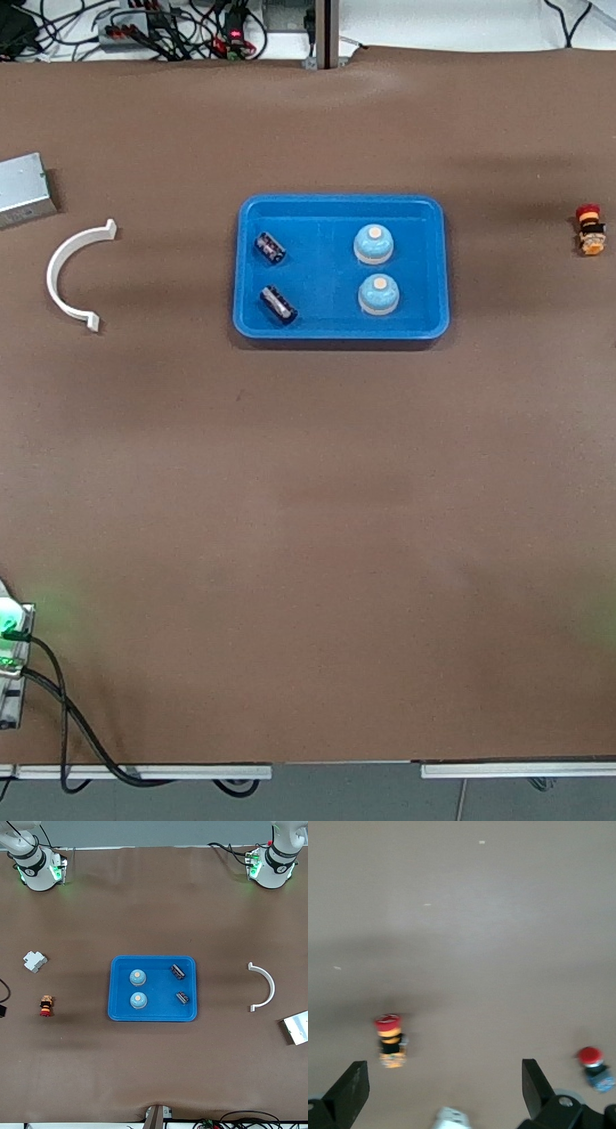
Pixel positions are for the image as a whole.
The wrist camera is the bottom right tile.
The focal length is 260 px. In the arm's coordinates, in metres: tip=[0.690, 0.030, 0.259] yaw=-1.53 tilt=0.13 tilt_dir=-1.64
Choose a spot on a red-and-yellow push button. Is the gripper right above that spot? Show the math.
Red-and-yellow push button: pixel (389, 1040)
Spot straight below the gripper: (433, 985)
Error right in the image ≈ -0.069 m
Error up in the image ≈ -0.078 m
Image right, in the arm's axes = (cos(yaw), sin(yaw)) = (cos(-1.53), sin(-1.53)) = (0.041, -0.999)
Image up, in the arm's axes = (-sin(yaw), cos(yaw)) = (0.999, 0.041)
Move = error right * image right + error up * image up = -0.069 * (0.041, -0.999) + (-0.078) * (0.999, 0.041) = (-0.081, 0.066) m
Goal = tip + move = (0.690, 0.030) + (-0.081, 0.066) = (0.609, 0.096) m
Distance to move = sqrt((-0.081)^2 + 0.066^2) = 0.104 m
Lined up (within 0.02 m)? 0.104 >= 0.02, so no
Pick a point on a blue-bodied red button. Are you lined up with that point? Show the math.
Blue-bodied red button: pixel (596, 1067)
Spot straight below the gripper: (433, 985)
Error right in the image ≈ 0.280 m
Error up in the image ≈ -0.155 m
Image right, in the arm's axes = (cos(yaw), sin(yaw)) = (cos(-1.53), sin(-1.53)) = (0.041, -0.999)
Image up, in the arm's axes = (-sin(yaw), cos(yaw)) = (0.999, 0.041)
Move = error right * image right + error up * image up = 0.280 * (0.041, -0.999) + (-0.155) * (0.999, 0.041) = (-0.143, -0.286) m
Goal = tip + move = (0.690, 0.030) + (-0.143, -0.286) = (0.547, -0.256) m
Distance to move = sqrt((-0.143)^2 + (-0.286)^2) = 0.320 m
Lined up (within 0.02 m)? 0.320 >= 0.02, so no
